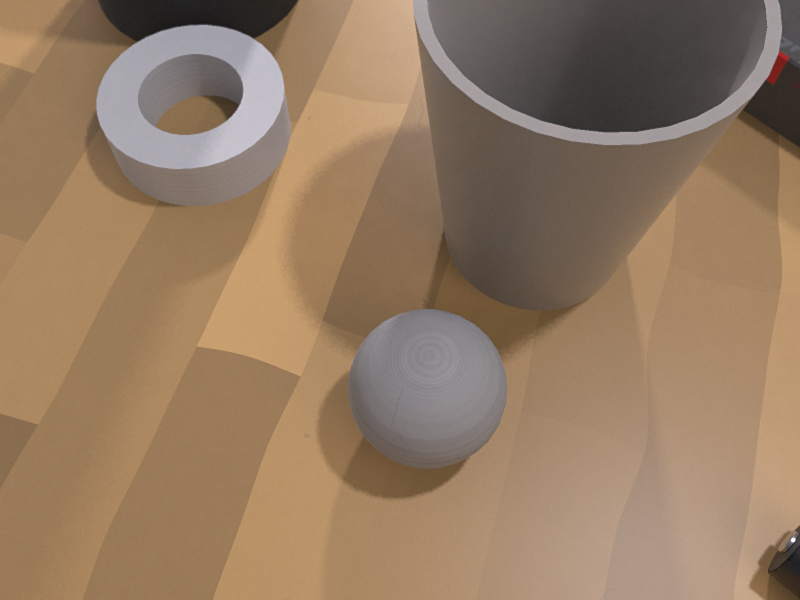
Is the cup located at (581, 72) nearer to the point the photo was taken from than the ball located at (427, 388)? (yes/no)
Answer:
No.
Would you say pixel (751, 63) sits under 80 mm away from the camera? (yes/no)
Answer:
No.
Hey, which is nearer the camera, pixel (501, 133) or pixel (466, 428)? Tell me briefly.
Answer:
Out of pixel (501, 133) and pixel (466, 428), closest to the camera is pixel (501, 133).
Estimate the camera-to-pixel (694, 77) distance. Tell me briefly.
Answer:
Looking through the camera, pixel (694, 77) is about 210 mm away.
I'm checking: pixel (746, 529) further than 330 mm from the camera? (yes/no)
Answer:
No.
